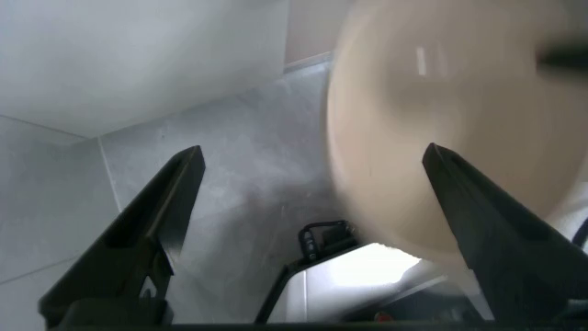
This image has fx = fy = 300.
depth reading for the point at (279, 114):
71.3 cm
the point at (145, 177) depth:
66.4 cm
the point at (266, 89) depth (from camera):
71.6 cm
